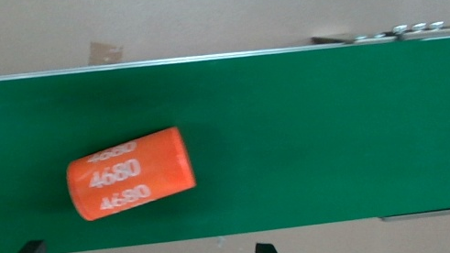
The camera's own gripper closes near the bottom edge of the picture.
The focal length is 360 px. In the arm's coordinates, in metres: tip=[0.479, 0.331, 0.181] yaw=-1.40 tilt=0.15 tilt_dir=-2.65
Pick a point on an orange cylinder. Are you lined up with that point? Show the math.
Orange cylinder: at (131, 174)
Where the gripper would land: (154, 182)
Offset right in the image ~ -0.015 m
Offset up in the image ~ 0.005 m
Image right, in the arm's axes = (cos(yaw), sin(yaw)) = (cos(-1.40), sin(-1.40)) = (0.170, -0.985)
Image up, in the arm's axes = (-sin(yaw), cos(yaw)) = (0.985, 0.170)
Move = offset right * image right + offset up * image up = -0.015 * (0.170, -0.985) + 0.005 * (0.985, 0.170) = (0.002, 0.016) m
Goal = tip + move = (0.479, 0.331) + (0.002, 0.016) = (0.481, 0.347) m
Length of the move = sqrt(0.002**2 + 0.016**2) = 0.016 m
Lined up (within 0.02 m)? 0.016 < 0.02, so yes
